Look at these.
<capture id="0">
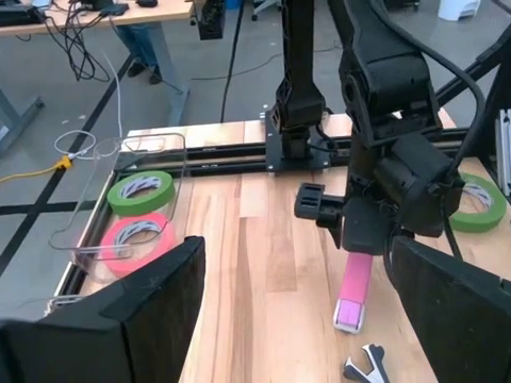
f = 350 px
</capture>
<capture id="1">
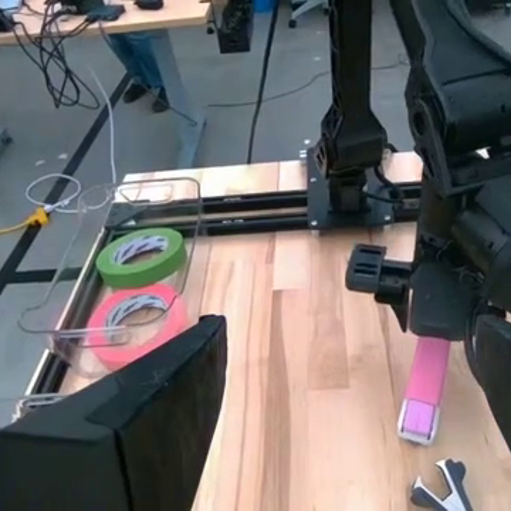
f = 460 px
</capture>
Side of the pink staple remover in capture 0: right.
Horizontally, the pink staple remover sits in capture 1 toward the right.
